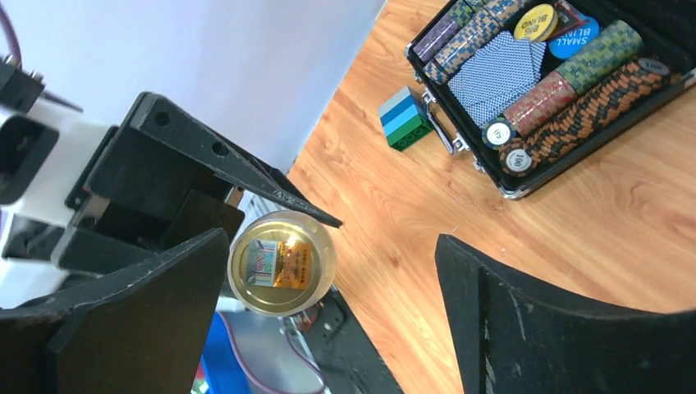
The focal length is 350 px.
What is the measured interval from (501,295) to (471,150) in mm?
381

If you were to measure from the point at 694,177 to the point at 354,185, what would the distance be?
431mm

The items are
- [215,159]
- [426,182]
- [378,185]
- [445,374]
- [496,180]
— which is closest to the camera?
[215,159]

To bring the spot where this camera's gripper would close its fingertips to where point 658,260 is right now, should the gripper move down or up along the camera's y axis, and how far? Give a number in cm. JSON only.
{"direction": "down", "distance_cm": 4.3}

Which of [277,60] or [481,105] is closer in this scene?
[481,105]

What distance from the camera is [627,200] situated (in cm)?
34.8

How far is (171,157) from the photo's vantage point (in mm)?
202

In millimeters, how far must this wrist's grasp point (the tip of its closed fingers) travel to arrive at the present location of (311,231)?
10

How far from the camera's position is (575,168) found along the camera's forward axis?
1.265ft

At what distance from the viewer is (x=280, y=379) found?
0.66 m

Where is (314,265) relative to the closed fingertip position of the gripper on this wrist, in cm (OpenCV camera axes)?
(-0.7, 1.2, 0.1)

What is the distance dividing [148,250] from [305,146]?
581 mm

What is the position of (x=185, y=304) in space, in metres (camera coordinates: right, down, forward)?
(-0.050, 0.035, 0.111)

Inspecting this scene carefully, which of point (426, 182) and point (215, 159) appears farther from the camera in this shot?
point (426, 182)

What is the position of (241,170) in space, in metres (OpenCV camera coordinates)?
(-0.058, -0.014, 0.198)

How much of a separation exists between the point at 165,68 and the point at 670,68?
2.209 ft

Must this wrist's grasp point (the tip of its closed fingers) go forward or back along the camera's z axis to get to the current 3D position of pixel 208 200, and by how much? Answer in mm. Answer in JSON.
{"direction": "forward", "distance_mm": 76}

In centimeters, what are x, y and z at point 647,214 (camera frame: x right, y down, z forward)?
(29.2, 1.9, 33.5)

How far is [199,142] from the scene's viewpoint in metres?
0.19

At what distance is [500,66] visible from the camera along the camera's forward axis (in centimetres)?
44.2

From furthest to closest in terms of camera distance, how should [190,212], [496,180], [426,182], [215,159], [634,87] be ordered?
[426,182] > [496,180] > [634,87] > [190,212] > [215,159]

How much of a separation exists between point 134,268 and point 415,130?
0.47 metres

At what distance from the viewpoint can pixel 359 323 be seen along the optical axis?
556mm

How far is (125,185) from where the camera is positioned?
0.19m

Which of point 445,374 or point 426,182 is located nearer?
point 445,374

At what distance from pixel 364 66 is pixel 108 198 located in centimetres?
56.7

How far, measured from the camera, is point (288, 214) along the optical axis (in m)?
0.17
